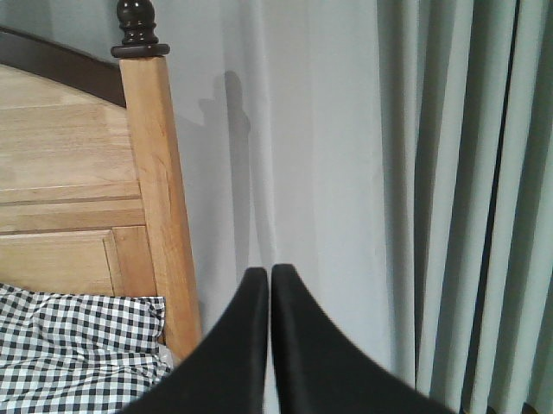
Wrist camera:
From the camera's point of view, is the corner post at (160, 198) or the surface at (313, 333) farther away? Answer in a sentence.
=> Of the surface at (313, 333) and the corner post at (160, 198), the more distant from the viewpoint is the corner post at (160, 198).
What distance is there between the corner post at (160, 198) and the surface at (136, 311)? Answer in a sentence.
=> The estimated distance from the surface at (136, 311) to the corner post at (160, 198) is 0.225 m.
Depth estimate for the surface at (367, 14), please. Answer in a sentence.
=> The z-distance from the camera to the surface at (367, 14) is 0.777 m.
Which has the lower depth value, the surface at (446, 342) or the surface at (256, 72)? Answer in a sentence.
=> Of the surface at (256, 72) and the surface at (446, 342), the one nearer the lens is the surface at (256, 72).
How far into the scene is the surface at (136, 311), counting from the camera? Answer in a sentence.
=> The camera sees the surface at (136, 311) at a depth of 0.806 m.
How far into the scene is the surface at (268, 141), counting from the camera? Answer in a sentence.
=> The camera sees the surface at (268, 141) at a depth of 0.797 m.
